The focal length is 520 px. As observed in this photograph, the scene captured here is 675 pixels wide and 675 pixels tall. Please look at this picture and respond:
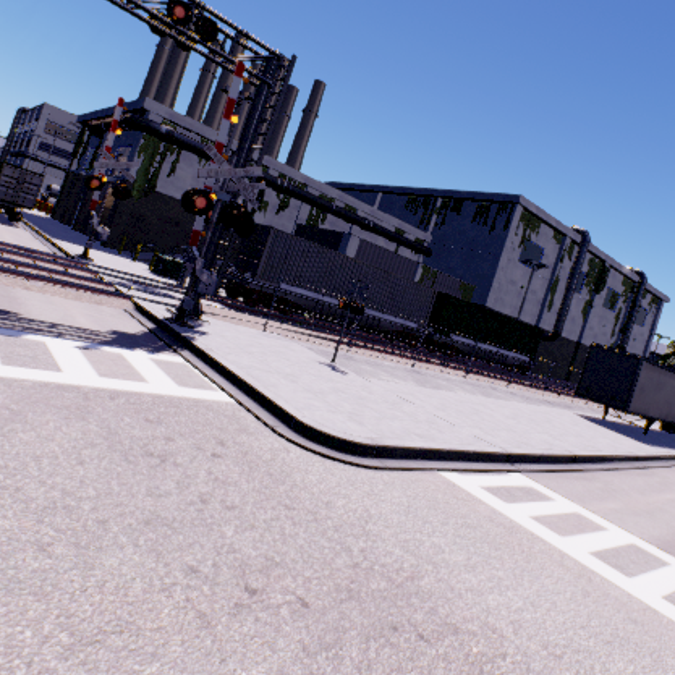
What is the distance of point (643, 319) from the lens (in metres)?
70.8

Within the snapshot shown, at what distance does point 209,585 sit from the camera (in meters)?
4.62

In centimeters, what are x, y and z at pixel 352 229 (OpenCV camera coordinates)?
(148, -1045, 4839)

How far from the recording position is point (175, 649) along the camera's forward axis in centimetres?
385

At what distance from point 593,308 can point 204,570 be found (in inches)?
2514

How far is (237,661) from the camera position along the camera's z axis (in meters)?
3.91

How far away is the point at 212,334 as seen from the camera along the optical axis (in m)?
15.1

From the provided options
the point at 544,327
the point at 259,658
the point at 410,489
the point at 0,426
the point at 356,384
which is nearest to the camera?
the point at 259,658

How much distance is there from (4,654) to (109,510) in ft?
6.06

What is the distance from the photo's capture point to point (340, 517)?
6655 millimetres

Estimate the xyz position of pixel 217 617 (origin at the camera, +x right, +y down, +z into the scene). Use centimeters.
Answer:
(-89, 210, 428)

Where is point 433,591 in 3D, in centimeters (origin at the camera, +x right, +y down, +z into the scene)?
(100, 257, 561)

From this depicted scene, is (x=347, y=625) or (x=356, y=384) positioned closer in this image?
(x=347, y=625)

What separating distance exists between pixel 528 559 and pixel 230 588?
14.3ft

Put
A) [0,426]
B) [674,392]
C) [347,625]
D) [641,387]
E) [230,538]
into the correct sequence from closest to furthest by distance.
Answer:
[347,625], [230,538], [0,426], [641,387], [674,392]

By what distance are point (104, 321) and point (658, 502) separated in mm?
14669

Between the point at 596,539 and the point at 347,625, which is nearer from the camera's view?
the point at 347,625

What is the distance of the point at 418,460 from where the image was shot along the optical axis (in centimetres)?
985

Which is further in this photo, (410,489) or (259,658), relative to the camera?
(410,489)

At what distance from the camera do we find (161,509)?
556 cm

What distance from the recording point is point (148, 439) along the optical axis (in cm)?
715

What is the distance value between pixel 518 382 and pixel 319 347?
16768 mm

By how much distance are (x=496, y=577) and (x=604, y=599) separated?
5.09ft
